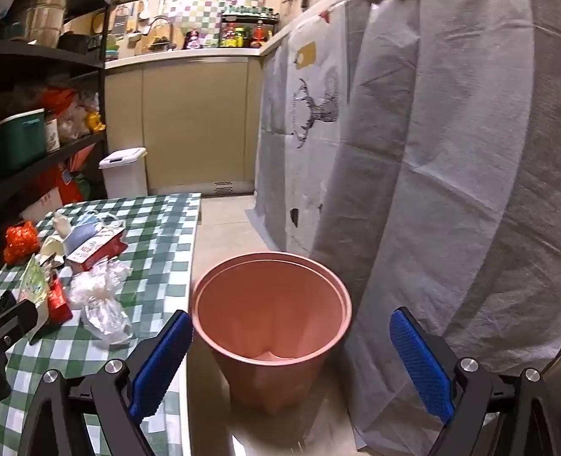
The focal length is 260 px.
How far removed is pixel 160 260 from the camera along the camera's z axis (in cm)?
39.8

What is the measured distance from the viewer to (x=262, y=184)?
3.845 feet

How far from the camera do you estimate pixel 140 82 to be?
1021mm

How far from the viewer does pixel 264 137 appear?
1.062 metres

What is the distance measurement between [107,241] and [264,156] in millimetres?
818

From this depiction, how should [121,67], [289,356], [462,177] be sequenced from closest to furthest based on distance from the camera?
1. [462,177]
2. [289,356]
3. [121,67]

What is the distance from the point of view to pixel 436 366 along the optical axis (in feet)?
0.213

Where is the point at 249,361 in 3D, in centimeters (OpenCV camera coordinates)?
(-3.8, 16.0, 28.2)

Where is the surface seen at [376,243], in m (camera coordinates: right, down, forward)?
(0.154, 0.024, 0.397)

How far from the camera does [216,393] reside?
0.480 m

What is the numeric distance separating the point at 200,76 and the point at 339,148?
3.537 feet

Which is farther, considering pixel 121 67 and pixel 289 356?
pixel 121 67

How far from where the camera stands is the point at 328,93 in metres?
0.491

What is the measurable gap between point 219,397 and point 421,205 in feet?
1.784

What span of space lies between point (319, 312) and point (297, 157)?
1.342 feet

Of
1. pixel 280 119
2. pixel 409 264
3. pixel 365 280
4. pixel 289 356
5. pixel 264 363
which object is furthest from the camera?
pixel 280 119

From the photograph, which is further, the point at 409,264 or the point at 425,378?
the point at 409,264

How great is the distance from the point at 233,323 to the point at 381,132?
0.449m

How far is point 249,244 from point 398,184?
78.0 centimetres

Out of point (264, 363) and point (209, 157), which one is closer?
point (264, 363)

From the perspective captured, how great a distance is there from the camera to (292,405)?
447 millimetres

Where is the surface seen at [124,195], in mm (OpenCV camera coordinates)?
(-733, -162, 1048)

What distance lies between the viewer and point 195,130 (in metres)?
1.242
